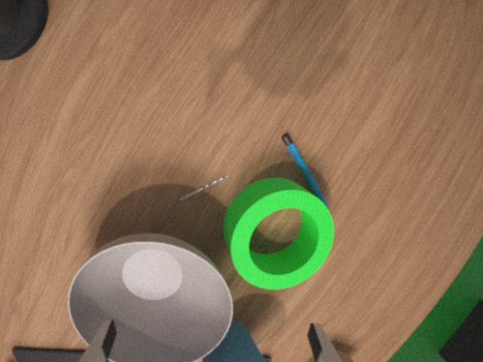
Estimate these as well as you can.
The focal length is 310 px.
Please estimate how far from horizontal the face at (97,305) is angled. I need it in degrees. 56
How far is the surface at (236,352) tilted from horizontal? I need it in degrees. 82
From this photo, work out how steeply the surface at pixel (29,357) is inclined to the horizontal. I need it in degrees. 0
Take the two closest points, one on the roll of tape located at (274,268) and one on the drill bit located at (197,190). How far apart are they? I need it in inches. 0.8
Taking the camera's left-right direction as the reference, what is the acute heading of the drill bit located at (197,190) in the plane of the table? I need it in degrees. 24
